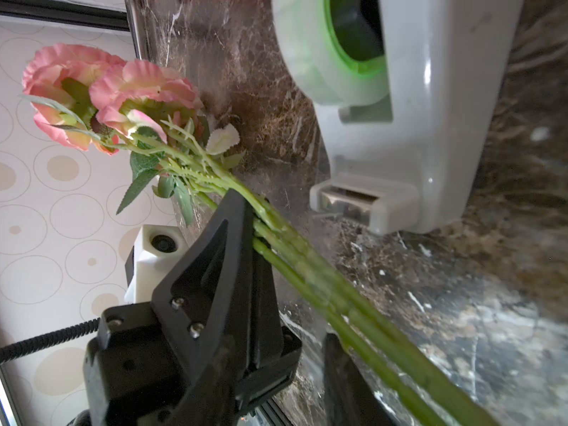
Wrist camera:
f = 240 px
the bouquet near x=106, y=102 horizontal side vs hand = left
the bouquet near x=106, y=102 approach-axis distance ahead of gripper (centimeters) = 11.2
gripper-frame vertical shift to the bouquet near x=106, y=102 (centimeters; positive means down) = -7.7
